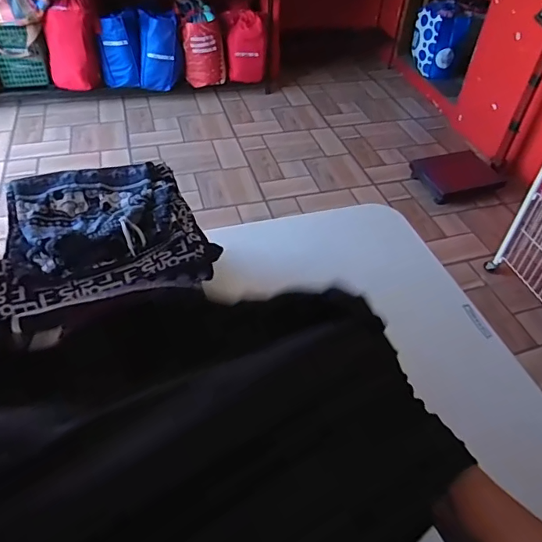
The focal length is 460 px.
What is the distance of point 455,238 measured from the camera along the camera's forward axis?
6.948ft

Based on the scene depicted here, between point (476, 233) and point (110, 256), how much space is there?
72.31 inches

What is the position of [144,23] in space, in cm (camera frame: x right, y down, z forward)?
(-73.4, -144.7, 250.6)

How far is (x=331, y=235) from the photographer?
1108mm

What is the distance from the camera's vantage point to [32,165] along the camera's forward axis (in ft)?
7.684

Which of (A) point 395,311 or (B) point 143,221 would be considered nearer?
(B) point 143,221

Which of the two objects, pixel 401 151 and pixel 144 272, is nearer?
pixel 144 272

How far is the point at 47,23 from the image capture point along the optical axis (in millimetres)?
2374

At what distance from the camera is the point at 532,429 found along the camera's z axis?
776 millimetres

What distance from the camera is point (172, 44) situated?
8.362 ft

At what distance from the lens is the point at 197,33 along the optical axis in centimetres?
254.3

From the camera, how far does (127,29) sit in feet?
8.134

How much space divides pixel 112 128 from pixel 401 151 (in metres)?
1.681

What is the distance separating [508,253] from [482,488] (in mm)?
1757

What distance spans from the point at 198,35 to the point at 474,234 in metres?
1.882

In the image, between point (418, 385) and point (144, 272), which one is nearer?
point (144, 272)

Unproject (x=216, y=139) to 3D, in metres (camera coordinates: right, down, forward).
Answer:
(-0.317, -0.787, 2.639)

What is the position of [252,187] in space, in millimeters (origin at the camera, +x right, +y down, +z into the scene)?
(-91, -438, 2298)

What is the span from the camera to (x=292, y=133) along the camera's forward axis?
267.7cm

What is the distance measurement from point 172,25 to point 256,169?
3.344 ft

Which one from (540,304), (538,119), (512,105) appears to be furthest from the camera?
(512,105)

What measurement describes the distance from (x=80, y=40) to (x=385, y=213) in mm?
2277

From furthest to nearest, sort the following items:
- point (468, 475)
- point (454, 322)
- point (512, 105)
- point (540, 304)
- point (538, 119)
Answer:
point (512, 105), point (538, 119), point (540, 304), point (454, 322), point (468, 475)
